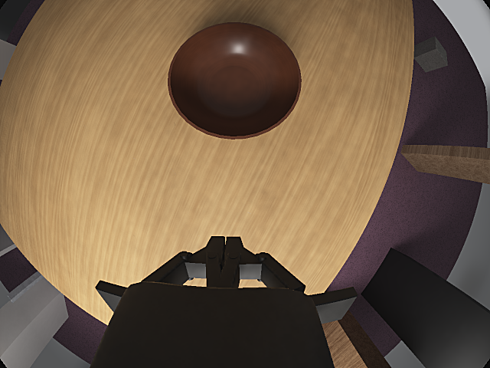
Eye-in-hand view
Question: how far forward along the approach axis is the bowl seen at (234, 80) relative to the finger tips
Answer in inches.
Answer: 6 in in the pointing direction.

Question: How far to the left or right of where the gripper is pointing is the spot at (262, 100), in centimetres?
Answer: Estimate: 4 cm to the right.

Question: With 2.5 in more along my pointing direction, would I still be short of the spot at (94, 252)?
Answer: yep

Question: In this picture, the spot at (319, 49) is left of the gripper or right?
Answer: The answer is right.

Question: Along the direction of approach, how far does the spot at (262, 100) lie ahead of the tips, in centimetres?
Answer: The spot at (262, 100) is 15 cm ahead.

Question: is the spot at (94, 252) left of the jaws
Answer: yep

